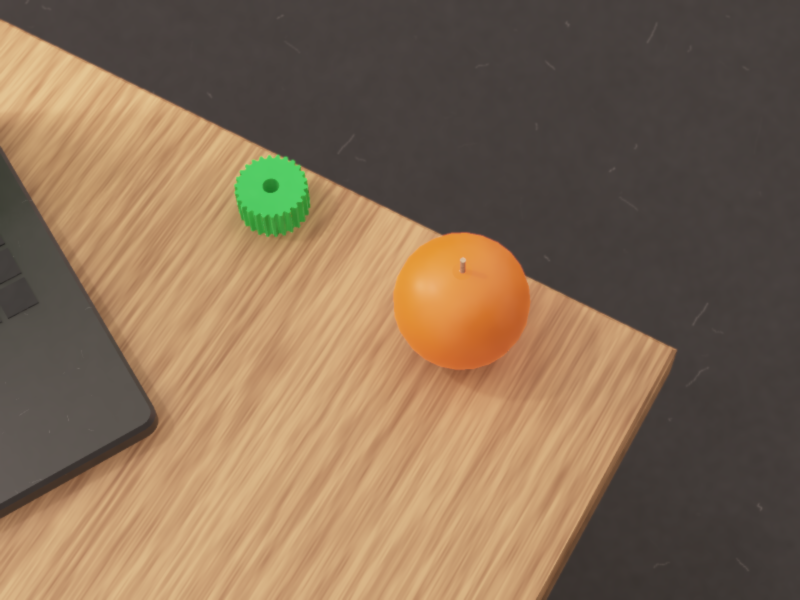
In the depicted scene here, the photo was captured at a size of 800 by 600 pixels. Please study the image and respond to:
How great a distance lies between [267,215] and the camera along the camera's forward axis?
0.716m

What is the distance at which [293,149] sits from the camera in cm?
152.9

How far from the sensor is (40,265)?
2.339ft

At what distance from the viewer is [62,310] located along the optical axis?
0.702 m

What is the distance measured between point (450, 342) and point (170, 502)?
146mm

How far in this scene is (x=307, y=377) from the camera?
2.284 feet

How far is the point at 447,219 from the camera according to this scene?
4.879 ft

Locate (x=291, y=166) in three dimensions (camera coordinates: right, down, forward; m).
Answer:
(-0.053, -0.065, 0.727)

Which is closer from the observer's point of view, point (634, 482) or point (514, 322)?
point (514, 322)

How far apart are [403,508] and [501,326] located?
0.093 metres

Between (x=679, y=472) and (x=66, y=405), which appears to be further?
(x=679, y=472)

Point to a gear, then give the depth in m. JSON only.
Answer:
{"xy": [272, 195], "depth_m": 0.720}

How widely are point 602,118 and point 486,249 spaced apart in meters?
0.907

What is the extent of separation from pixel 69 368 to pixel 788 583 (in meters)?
0.825

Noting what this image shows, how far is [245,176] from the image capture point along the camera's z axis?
0.725 meters

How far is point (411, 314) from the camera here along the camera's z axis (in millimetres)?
660

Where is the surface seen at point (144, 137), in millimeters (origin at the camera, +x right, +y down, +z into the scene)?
(-131, -83, 760)

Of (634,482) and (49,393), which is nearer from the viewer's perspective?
(49,393)
